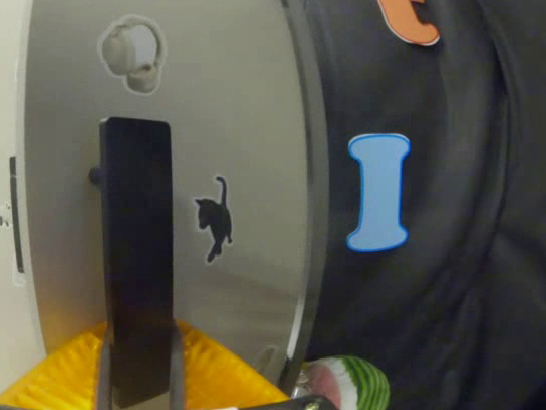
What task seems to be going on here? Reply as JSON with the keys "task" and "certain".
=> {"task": "the gripper seems to be handling a black bar over a silver-grey surface", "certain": false}
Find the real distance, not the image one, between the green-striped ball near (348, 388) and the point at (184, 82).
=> 0.681 m
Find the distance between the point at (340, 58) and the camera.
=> 0.703 m
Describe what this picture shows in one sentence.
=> A gripper with yellow-orange fingers is at a black bar over a silver-grey surface with a cat shape on it, beside dark fabric with colourful letters.
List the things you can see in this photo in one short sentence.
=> A silver-grey panel with a cat shape on it, a black bar, a blue letter I, part of an orange letter, black fabric, a green-striped item and yellow-orange gripper fingers.
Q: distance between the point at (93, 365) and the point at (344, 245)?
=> 0.712 m
